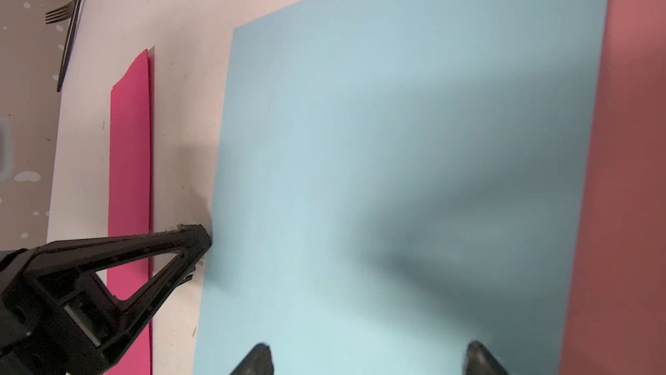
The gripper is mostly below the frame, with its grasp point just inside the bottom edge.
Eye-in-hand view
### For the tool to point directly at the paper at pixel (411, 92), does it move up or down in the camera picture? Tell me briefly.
Up from the camera's view.

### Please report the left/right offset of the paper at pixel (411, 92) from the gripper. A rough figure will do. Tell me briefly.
Close to 14 mm to the right.

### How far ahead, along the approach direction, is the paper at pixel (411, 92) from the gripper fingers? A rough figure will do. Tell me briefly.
69 mm from the fingertips.

